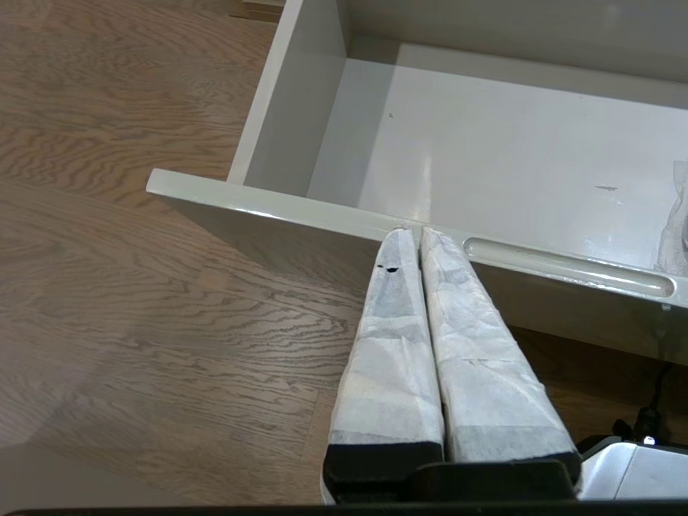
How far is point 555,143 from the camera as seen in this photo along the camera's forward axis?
1.641 ft

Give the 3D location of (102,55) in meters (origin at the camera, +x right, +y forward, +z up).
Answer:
(-0.574, 1.157, 0.481)

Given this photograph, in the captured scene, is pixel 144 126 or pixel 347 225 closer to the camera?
pixel 347 225

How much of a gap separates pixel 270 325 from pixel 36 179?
661mm

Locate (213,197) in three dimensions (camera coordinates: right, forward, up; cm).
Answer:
(-8.9, 33.0, 4.1)

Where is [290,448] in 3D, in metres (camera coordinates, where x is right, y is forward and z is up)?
(-0.096, 0.851, -0.347)

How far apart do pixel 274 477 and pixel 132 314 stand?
432 millimetres

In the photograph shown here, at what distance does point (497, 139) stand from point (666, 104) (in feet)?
0.602

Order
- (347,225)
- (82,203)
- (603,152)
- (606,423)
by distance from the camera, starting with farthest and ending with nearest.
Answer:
1. (82,203)
2. (606,423)
3. (603,152)
4. (347,225)

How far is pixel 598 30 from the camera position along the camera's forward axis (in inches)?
17.67

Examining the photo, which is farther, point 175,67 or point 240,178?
point 175,67

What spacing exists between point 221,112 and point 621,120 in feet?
2.696

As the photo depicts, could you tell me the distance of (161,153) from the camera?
105.7 cm

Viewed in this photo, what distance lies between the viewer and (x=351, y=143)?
550mm

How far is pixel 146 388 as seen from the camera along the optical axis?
93.6 centimetres

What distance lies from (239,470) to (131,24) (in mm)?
1049

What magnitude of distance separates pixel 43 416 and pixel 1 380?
129 millimetres

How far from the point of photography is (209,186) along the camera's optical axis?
1.092ft

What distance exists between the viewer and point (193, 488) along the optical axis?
0.873 metres

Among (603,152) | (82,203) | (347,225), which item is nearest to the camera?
(347,225)

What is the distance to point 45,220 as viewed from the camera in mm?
1074

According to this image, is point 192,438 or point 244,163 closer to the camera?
point 244,163

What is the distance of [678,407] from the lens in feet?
2.456
